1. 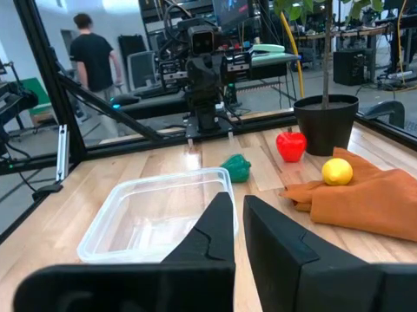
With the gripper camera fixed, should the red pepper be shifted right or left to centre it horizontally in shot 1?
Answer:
left
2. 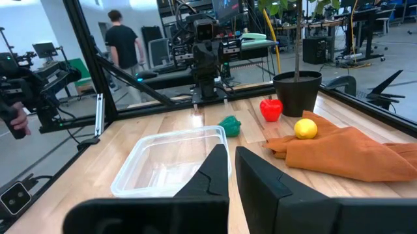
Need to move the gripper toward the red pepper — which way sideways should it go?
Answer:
right
